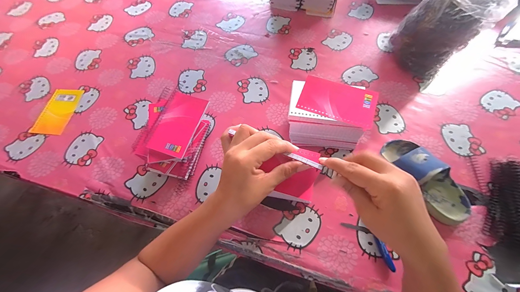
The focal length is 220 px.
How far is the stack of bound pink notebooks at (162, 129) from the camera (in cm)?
45.7
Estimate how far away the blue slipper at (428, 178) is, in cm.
41.0
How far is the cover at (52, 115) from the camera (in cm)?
54.3
